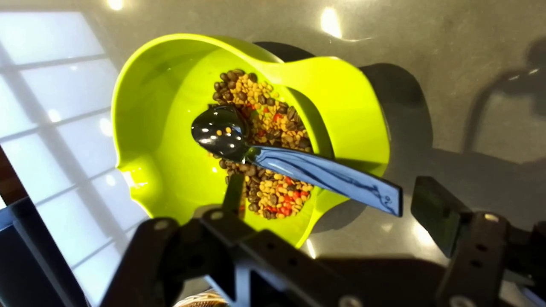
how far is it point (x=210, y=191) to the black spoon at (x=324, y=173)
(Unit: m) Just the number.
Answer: 0.181
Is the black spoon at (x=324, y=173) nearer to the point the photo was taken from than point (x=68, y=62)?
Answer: Yes.
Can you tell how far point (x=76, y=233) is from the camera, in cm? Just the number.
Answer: 59.2
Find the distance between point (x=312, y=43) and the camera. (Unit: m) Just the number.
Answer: 0.250
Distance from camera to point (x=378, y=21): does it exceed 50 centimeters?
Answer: No.
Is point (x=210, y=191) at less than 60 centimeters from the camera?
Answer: Yes.
